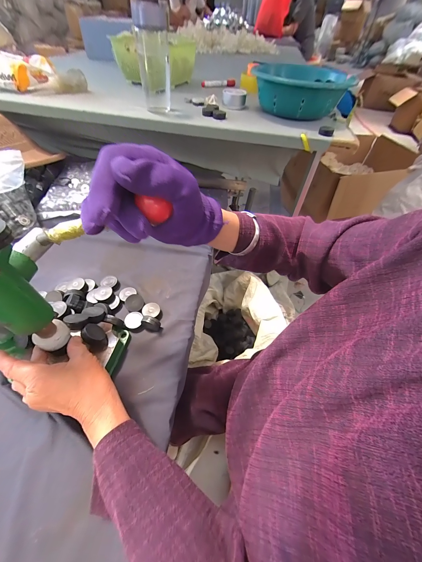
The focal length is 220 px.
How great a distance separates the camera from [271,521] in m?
0.210

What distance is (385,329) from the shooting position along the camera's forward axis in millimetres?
182

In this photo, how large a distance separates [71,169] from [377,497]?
34.97 inches

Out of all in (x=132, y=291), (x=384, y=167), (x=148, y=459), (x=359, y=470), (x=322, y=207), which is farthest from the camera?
(x=384, y=167)

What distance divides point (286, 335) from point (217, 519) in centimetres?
21.3

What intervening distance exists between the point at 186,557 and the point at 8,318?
275 mm

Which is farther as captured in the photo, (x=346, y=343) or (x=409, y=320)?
(x=346, y=343)

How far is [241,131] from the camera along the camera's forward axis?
0.521 meters

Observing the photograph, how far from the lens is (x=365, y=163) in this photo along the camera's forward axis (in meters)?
1.521

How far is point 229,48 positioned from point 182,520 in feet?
6.776

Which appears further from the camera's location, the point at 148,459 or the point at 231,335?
the point at 231,335

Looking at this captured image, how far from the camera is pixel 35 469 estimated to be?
0.280 metres

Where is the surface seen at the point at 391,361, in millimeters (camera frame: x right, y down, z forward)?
(134, 60, 165)

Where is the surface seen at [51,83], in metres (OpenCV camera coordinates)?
(-0.442, -0.547, 0.611)

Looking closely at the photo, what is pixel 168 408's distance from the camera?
0.329 m

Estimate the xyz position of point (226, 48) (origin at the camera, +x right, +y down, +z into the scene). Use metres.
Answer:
(0.098, -1.464, 1.389)

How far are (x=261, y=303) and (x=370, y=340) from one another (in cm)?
52.0

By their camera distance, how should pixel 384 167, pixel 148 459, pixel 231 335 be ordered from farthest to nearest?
pixel 384 167 > pixel 231 335 > pixel 148 459

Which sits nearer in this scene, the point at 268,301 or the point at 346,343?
the point at 346,343

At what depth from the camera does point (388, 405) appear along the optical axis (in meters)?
0.164

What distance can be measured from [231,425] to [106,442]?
0.170m

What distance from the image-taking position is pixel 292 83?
19.53 inches

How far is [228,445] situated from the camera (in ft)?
1.067
